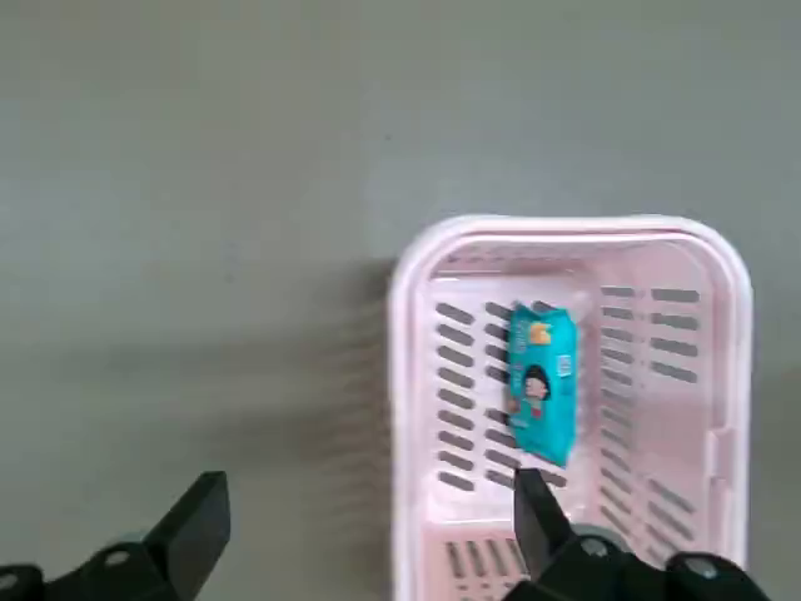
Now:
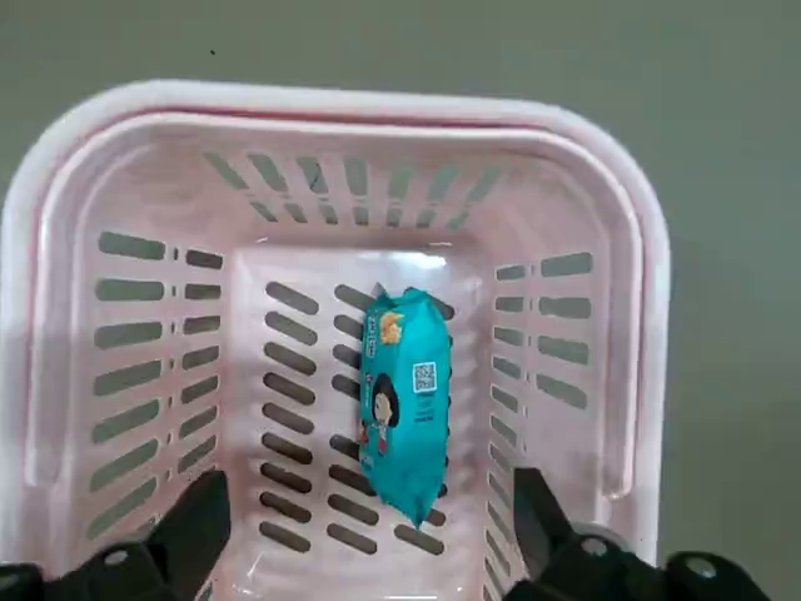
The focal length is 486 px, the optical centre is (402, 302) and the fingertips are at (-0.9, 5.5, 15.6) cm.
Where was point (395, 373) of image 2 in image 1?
[547, 364]
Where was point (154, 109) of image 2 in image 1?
[467, 233]
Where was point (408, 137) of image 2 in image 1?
[594, 241]
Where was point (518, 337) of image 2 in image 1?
[629, 336]
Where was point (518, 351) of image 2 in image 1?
[630, 345]
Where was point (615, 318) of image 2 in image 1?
[718, 332]
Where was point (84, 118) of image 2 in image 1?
[432, 240]
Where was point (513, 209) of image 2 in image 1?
[634, 259]
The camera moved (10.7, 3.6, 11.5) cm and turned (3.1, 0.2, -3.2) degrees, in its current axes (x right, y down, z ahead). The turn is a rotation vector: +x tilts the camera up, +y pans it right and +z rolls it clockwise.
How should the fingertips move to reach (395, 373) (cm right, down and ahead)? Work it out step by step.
Same point in image 1: (547, 364)
Lens distortion: small
With the camera's turn undone = (547, 364) rotated by (-3.1, -0.2, 3.2) degrees = (542, 399)
Shift in x = 542 − 395 = 147 px
Pixels from centre = 542 − 402 = 140 px
Depth = (focal length × move right − pixels from centre × move ahead) / shift = (486 × 10.7 − 140 × 11.5) / 147 = (5200.2 − 1610) / 147 = 3590.2 / 147 = 24.4 cm
Right of the camera = (x − centre x) × depth / focal length = (395 − 402) × 24.4 / 486 = -0.4 cm
Down from the camera = (y − centre y) × depth / focal length = (373 − 302) × 24.4 / 486 = 3.6 cm
From the fingertips = (right, down, depth) − fingertips = (-0.4, 3.6, 24.4) − (-0.9, 5.5, 15.6) = (0.5, -1.9, 8.8) cm
Between the fingers? no
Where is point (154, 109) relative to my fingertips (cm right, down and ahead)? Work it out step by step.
Same point in image 1: (467, 233)
Lens distortion: small
With the camera's turn undone = (467, 233) rotated by (-3.1, -0.2, 3.2) degrees = (468, 263)
Shift in x = 468 − 154 = 314 px
Pixels from centre = 468 − 402 = 66 px
Depth = (focal length × move right − pixels from centre × move ahead) / shift = (486 × 10.7 − 66 × 11.5) / 314 = (5200.2 − 759) / 314 = 4441.2 / 314 = 14.1 cm
Right of the camera = (x − centre x) × depth / focal length = (154 − 402) × 14.1 / 486 = -7.2 cm
Down from the camera = (y − centre y) × depth / focal length = (109 − 302) × 14.1 / 486 = -5.6 cm
From the fingertips = (right, down, depth) − fingertips = (-7.2, -5.6, 14.1) − (-0.9, 5.5, 15.6) = (-6.3, -11.1, -1.5) cm
Between the fingers? no
